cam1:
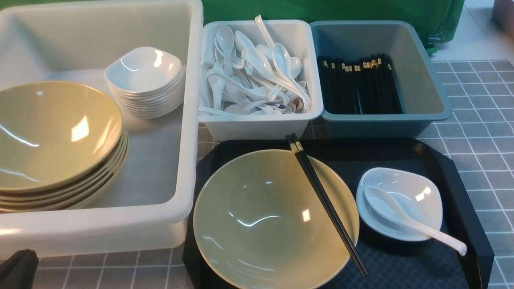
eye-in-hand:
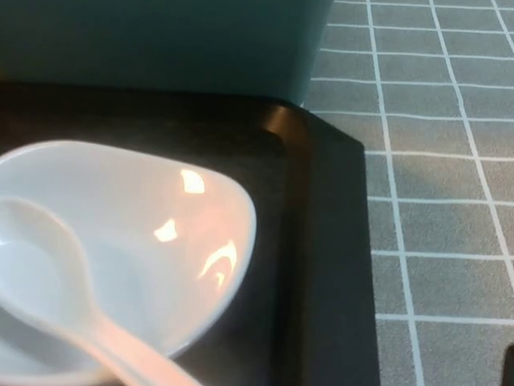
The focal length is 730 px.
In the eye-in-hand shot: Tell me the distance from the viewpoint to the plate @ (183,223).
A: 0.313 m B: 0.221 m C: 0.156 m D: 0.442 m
A
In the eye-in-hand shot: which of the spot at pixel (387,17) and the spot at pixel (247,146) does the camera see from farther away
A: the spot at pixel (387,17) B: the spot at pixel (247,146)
A
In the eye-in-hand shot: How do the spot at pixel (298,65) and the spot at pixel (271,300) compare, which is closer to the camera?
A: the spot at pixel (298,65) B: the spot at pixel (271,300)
B
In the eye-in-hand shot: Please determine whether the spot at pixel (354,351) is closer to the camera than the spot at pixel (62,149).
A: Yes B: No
A
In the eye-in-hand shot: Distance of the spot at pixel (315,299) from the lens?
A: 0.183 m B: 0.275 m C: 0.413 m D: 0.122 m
B
